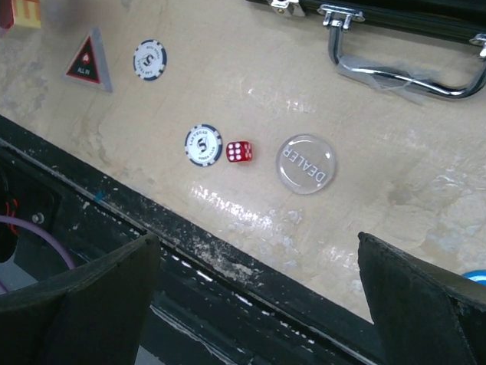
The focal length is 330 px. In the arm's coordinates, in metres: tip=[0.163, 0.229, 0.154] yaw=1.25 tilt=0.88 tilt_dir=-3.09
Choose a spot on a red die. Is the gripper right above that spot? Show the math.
Red die: pixel (238, 148)
Where the gripper would land: (326, 214)
Error right in the image ~ -0.072 m
Error up in the image ~ 0.056 m
Image right, in the arm's axes = (cos(yaw), sin(yaw)) = (cos(1.25), sin(1.25)) = (0.315, 0.949)
Image up, in the arm's axes = (-sin(yaw), cos(yaw)) = (-0.949, 0.315)
Move = error right * image right + error up * image up = -0.072 * (0.315, 0.949) + 0.056 * (-0.949, 0.315) = (-0.076, -0.051) m
New position = tip + move = (0.163, 0.229) + (-0.076, -0.051) = (0.087, 0.178) m
Distance to move = sqrt((-0.076)**2 + (-0.051)**2) = 0.092 m
Lined up (within 0.02 m)? 0.092 >= 0.02, so no
